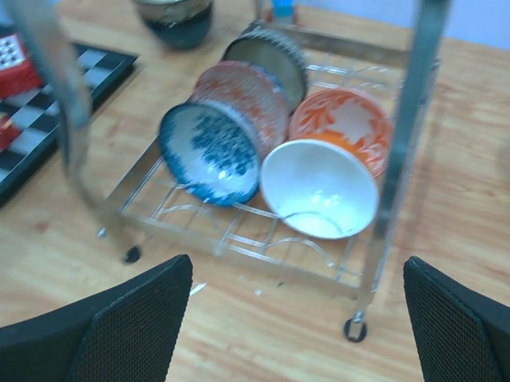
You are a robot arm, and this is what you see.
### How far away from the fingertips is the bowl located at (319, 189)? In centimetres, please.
25

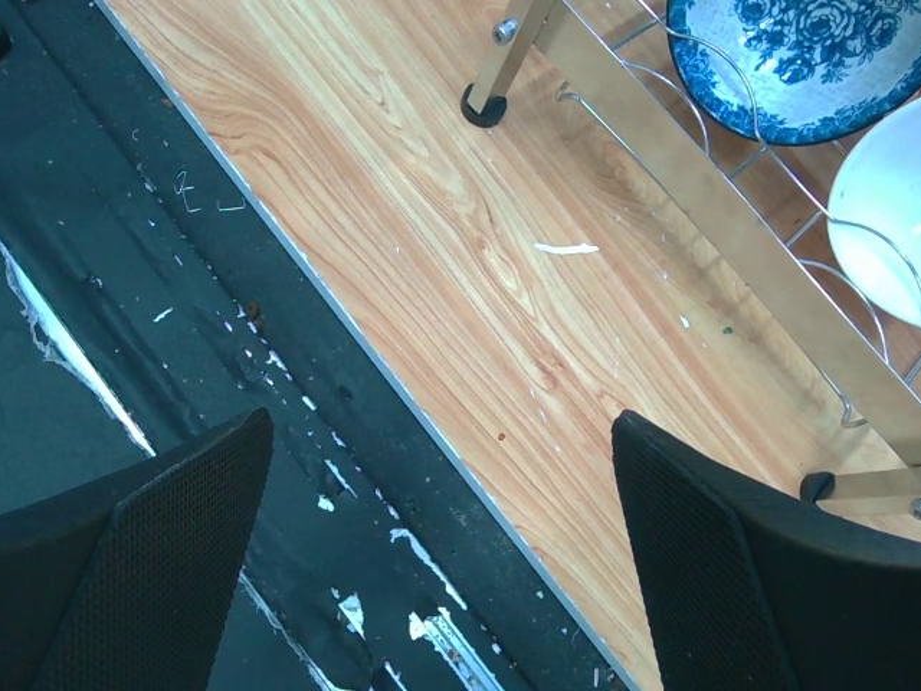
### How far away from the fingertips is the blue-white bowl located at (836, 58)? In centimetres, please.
28

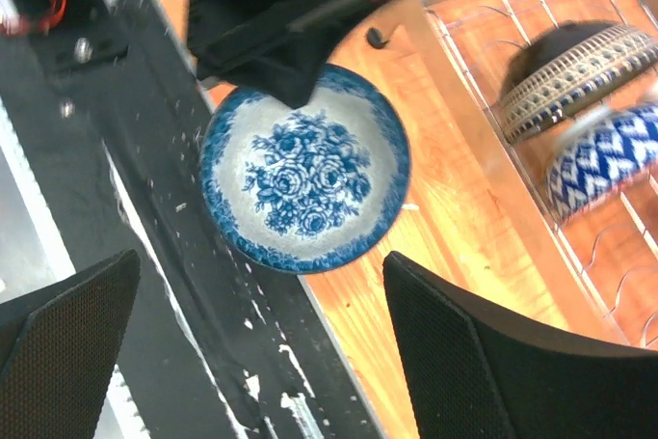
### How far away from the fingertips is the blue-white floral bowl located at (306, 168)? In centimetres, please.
12

